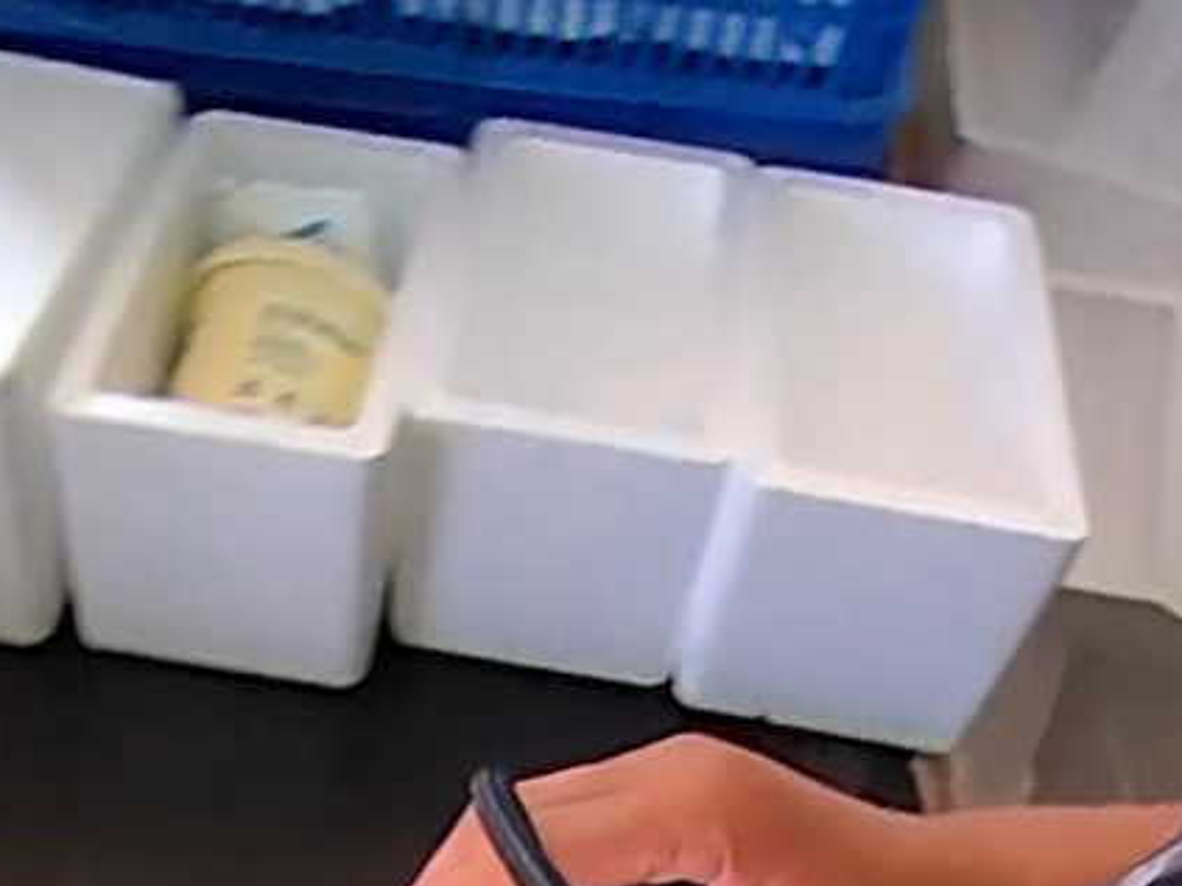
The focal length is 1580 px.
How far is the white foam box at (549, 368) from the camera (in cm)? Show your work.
Edge pixels: (607, 134), (532, 667)
Actual size ≈ 27.1 cm
Size in pixels = sqrt((607 - 532)^2 + (667 - 134)^2) = 538 px
Distance from the camera = focal length * actual size / size in pixels = 1580 * 27.1 / 538 = 79.6 cm
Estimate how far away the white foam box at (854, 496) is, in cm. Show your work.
Edge pixels: (948, 195), (857, 738)
Actual size ≈ 27.2 cm
Size in pixels = sqrt((948 - 857)^2 + (738 - 195)^2) = 551 px
Distance from the camera = focal length * actual size / size in pixels = 1580 * 27.2 / 551 = 78.0 cm
